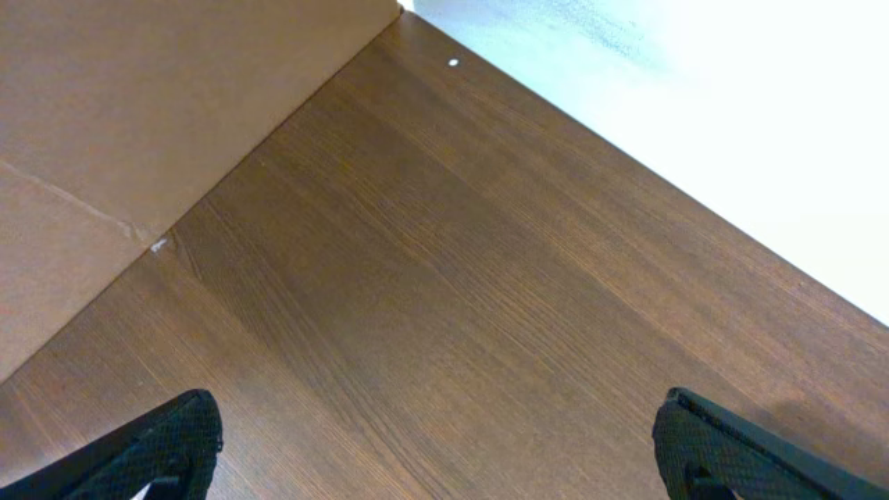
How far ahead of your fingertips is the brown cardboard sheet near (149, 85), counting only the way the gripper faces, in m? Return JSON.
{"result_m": 0.345}
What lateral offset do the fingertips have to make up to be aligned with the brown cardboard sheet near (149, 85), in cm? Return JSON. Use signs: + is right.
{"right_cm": -26.1}
